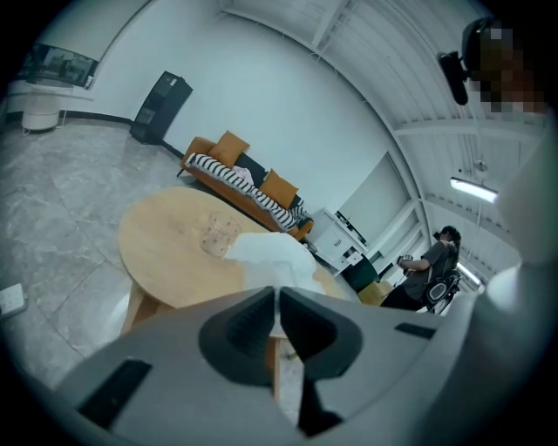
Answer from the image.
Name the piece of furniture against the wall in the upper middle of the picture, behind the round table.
A sofa with cushions.
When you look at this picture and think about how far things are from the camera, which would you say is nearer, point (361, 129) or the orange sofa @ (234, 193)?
The orange sofa @ (234, 193)
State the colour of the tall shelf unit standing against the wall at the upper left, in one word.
Black.
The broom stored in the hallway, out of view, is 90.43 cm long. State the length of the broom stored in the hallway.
The broom is 90.43 cm long.
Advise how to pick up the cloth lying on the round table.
Pinch a raised fold and lift gently.
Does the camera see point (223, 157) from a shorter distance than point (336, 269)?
Yes
